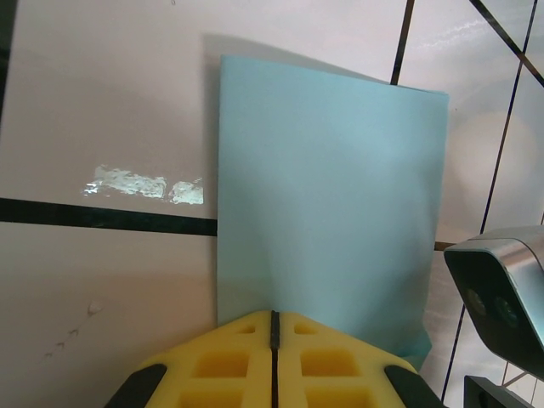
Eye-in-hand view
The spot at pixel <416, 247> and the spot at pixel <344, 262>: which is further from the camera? the spot at pixel <416, 247>
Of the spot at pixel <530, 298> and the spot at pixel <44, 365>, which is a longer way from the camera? the spot at pixel <530, 298>
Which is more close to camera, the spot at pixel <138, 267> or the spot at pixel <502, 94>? the spot at pixel <138, 267>
